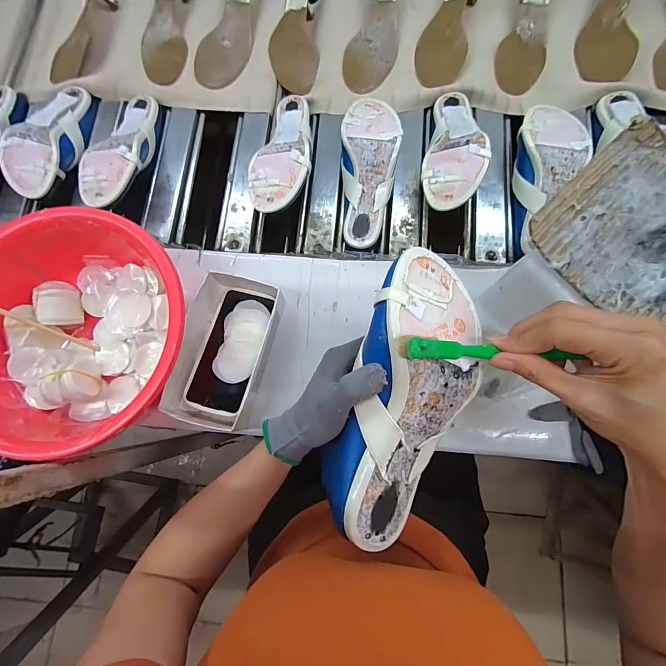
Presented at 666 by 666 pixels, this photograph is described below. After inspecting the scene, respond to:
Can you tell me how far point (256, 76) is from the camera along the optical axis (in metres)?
0.620

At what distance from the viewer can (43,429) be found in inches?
16.06

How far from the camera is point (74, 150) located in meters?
0.584

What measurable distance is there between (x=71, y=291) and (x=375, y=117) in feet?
1.660

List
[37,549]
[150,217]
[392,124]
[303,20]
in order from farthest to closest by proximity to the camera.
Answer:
[37,549] > [303,20] > [150,217] > [392,124]

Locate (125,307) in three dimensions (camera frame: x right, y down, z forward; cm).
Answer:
(-28.8, -3.5, 47.8)

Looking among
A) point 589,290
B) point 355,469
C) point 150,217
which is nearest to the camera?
point 355,469

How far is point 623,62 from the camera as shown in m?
0.567

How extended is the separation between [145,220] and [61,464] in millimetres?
389

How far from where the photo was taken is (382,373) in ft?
0.812

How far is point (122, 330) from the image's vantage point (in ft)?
1.543

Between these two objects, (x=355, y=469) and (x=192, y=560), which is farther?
(x=192, y=560)

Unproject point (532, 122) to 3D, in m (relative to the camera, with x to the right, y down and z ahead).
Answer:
(0.297, -0.314, 0.514)

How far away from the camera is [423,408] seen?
25.7 centimetres

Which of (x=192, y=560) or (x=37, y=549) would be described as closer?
(x=192, y=560)

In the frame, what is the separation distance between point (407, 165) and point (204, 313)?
0.402m

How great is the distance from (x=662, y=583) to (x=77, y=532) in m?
1.485

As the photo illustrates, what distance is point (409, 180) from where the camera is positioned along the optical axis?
1.841 ft

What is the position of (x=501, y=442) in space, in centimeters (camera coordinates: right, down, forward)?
(21.8, 14.2, 44.7)

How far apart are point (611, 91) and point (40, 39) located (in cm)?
106.8

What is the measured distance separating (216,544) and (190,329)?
252 millimetres

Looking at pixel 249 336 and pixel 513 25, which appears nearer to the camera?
pixel 249 336

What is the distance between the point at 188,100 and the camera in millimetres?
615
